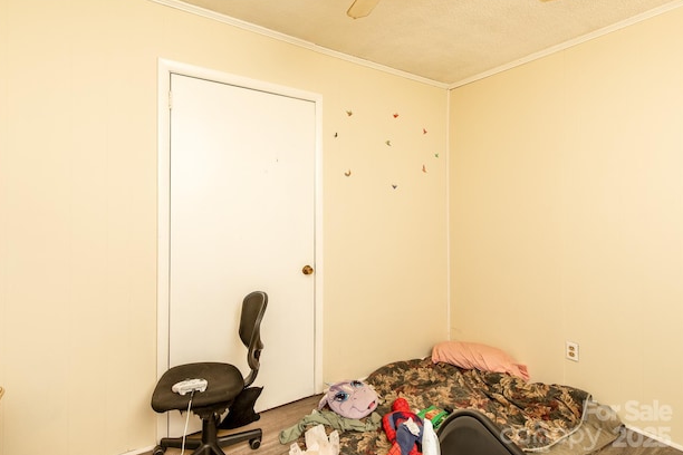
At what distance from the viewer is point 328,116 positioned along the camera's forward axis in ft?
8.66

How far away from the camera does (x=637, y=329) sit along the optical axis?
7.12 feet

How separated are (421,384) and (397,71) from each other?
8.03 feet

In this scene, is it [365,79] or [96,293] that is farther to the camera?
[365,79]

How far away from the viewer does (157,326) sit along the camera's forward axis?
2.03 m

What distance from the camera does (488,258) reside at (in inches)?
118

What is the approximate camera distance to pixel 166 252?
2045mm

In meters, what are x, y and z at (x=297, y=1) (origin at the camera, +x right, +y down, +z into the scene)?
(-0.25, -1.26, 2.01)

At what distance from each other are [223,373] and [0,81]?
5.70 feet

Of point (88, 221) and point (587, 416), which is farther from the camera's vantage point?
point (587, 416)

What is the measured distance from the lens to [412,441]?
191 centimetres

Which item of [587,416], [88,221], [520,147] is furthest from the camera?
[520,147]

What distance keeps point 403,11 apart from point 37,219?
7.29ft

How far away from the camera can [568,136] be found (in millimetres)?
2475

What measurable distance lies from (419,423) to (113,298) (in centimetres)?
182

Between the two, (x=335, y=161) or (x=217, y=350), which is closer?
(x=217, y=350)

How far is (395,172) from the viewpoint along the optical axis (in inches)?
118

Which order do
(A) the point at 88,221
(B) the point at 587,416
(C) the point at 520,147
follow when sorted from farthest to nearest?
(C) the point at 520,147, (B) the point at 587,416, (A) the point at 88,221

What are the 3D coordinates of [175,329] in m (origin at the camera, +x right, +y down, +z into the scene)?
(-0.95, 0.59, 2.08)

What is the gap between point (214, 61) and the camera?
2179mm

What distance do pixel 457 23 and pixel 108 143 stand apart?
2122 millimetres

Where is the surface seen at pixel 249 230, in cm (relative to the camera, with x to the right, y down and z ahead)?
(-59, 2, 232)

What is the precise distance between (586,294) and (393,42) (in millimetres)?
2141
